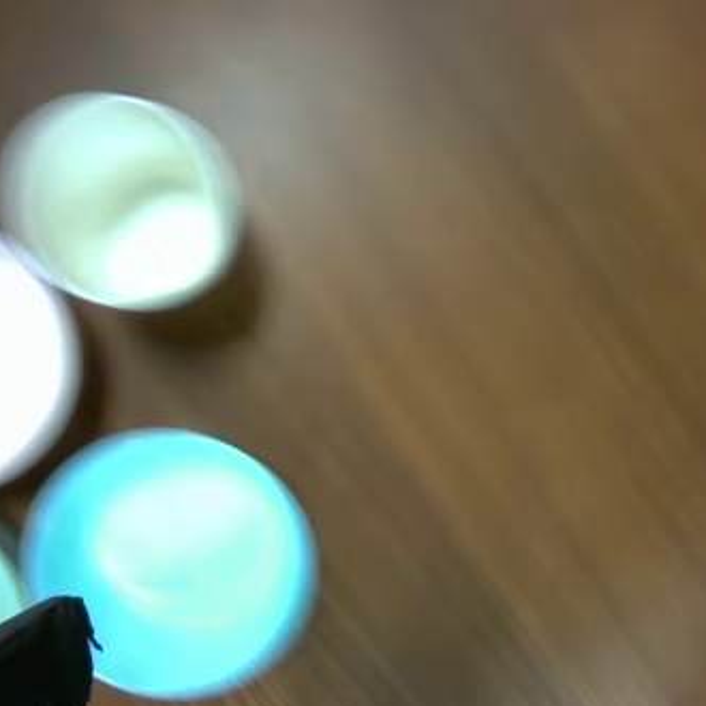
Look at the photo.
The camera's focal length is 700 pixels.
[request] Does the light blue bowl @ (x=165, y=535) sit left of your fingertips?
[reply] yes
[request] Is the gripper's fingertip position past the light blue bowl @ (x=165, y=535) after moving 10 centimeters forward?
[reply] no
